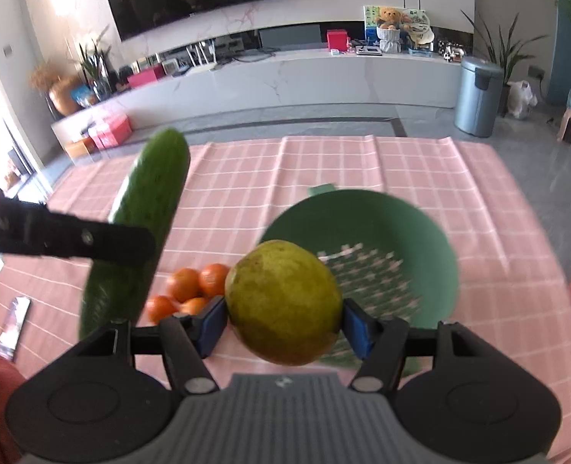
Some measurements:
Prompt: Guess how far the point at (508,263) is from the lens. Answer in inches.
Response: 11.8 inches.

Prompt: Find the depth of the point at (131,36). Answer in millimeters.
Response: Roughly 1461 millimeters.

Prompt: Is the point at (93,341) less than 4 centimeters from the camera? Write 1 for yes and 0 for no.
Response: 0

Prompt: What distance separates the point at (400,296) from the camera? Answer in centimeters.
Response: It's about 30.9 centimeters away.

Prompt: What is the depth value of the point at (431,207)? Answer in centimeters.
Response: It's roughly 39.1 centimeters from the lens.

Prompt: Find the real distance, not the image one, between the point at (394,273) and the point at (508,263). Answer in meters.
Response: The distance is about 0.174 meters.

